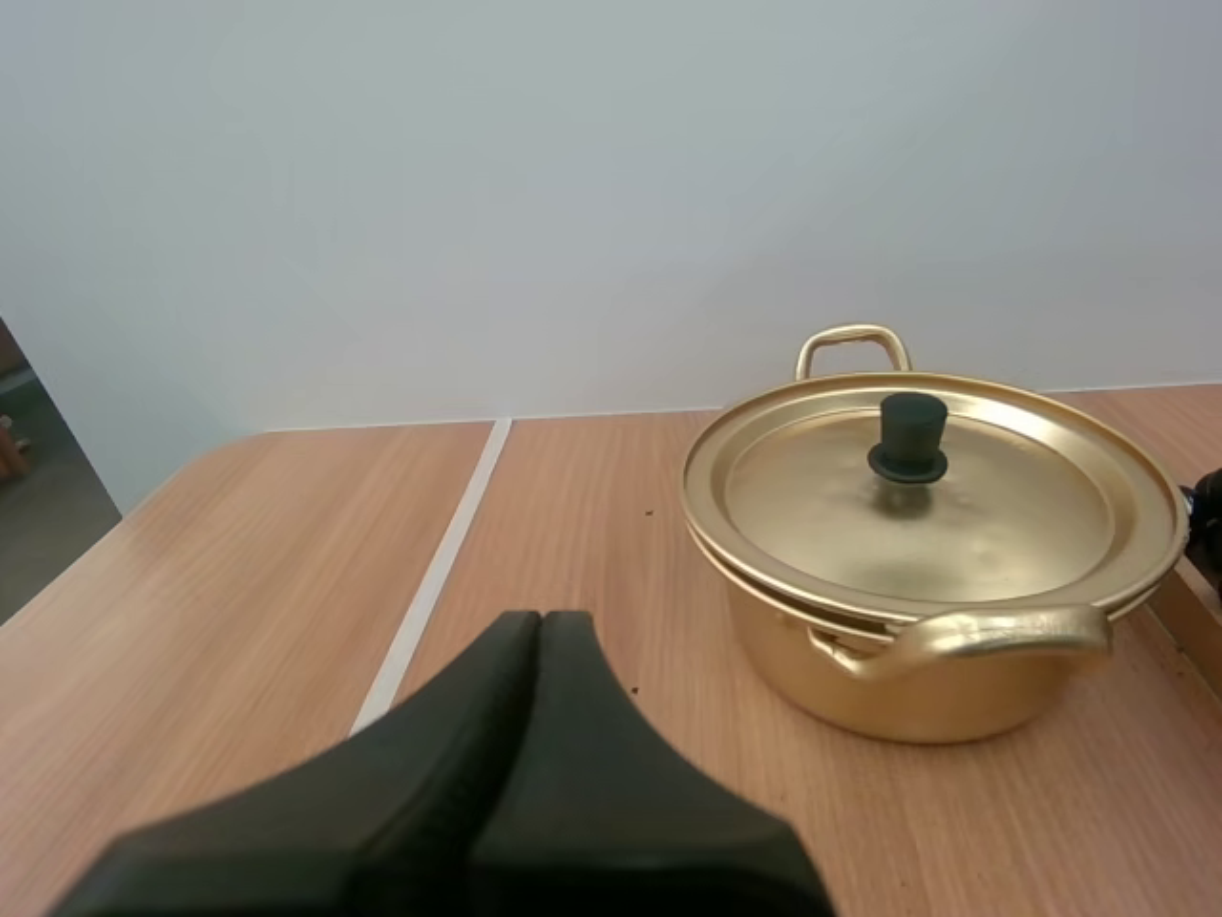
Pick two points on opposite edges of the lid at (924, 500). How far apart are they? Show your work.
True size ≈ 16.8 cm
Endpoints: (723, 414), (1142, 593)
Apparent size = √((1142 − 723)² + (593 − 414)²) = 456 px
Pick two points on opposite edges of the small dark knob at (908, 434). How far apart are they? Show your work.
True size ≈ 3.3 cm
Endpoints: (908, 392), (908, 482)
Apparent size = 482 − 392 = 90 px
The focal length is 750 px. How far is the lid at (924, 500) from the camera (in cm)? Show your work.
Depth = focal length × true size / apparent size = 750 × 16.8 / 456 = 27.6 cm
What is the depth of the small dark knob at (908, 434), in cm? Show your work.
Depth = focal length × true size / apparent size = 750 × 3.3 / 90 = 27.5 cm
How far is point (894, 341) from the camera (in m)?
0.349
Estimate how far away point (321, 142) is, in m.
0.424
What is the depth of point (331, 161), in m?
0.429
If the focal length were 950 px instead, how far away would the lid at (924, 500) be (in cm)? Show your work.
Depth = focal length × true size / apparent size = 950 × 16.8 / 456 = 35.0 cm
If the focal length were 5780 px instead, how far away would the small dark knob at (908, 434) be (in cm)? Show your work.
Depth = focal length × true size / apparent size = 5780 × 3.3 / 90 = 211.9 cm
